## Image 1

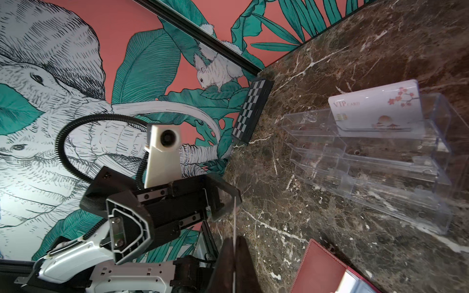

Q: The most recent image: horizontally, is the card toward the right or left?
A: Right
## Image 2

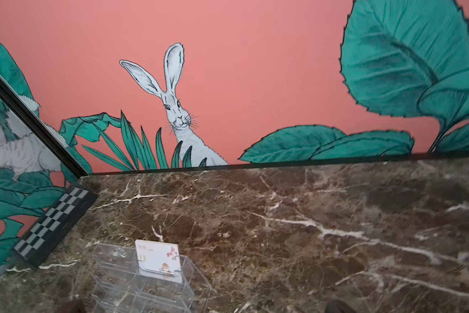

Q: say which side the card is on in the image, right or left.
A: Left
